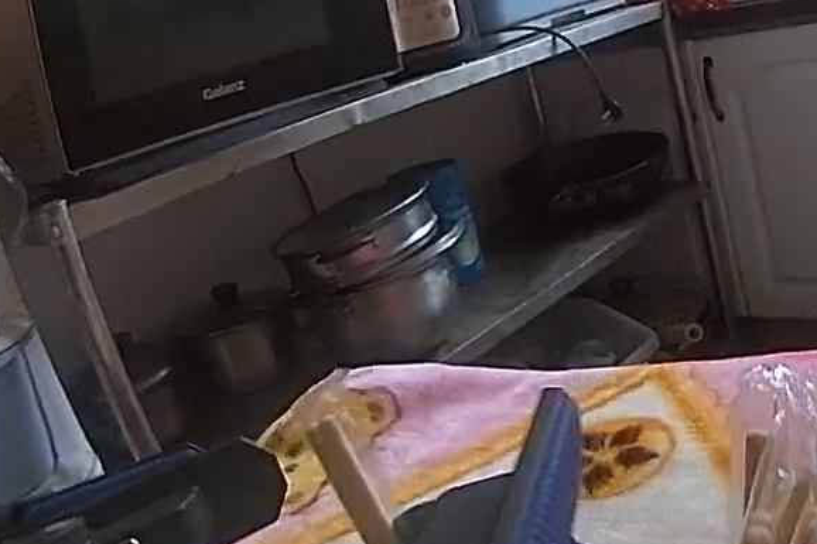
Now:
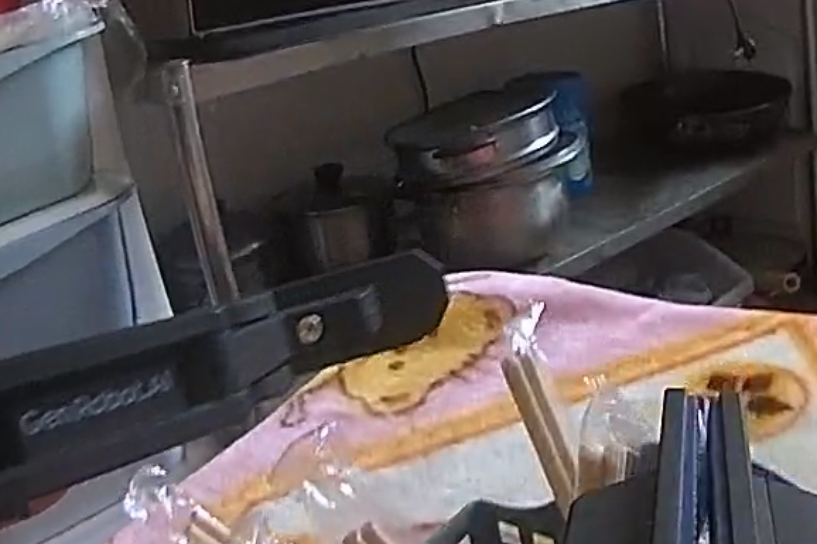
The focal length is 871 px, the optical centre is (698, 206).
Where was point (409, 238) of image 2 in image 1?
[307, 350]
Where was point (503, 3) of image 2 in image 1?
[362, 103]
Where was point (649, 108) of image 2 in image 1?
[530, 183]
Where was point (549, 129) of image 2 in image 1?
[426, 219]
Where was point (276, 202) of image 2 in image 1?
[175, 328]
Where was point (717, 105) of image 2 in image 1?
[596, 170]
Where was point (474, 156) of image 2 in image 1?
[356, 256]
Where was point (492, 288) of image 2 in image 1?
[374, 382]
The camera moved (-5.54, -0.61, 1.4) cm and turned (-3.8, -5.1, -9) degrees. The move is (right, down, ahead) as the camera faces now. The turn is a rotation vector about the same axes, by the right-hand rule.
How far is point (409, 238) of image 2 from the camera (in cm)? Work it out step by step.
Match in image 1: (307, 350)
Lens distortion: too large to triangulate
Depth ≈ 113.1 cm
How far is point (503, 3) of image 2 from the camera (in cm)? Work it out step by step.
Match in image 1: (362, 103)
Lens distortion: too large to triangulate
Depth ≈ 97.9 cm
